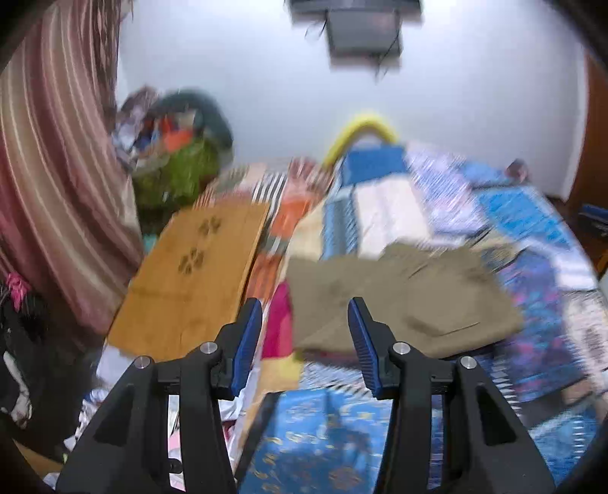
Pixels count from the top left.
Input: nearer the camera? the spot at (338,352) or the spot at (339,266)
(A) the spot at (339,266)
(B) the spot at (338,352)
Output: (B)
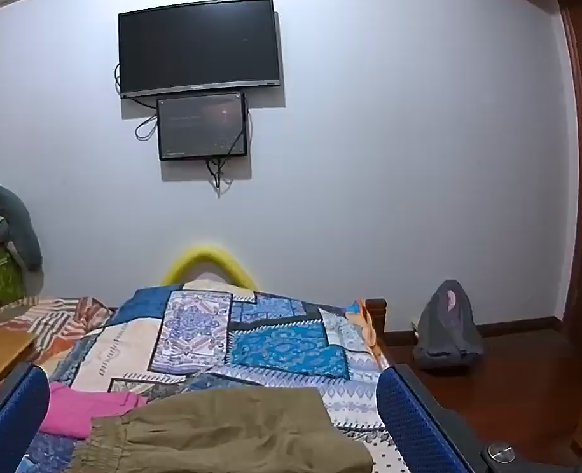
Input: nearer the camera? the spot at (105,442) or the spot at (200,126)
(A) the spot at (200,126)
(B) the spot at (105,442)
Output: (B)
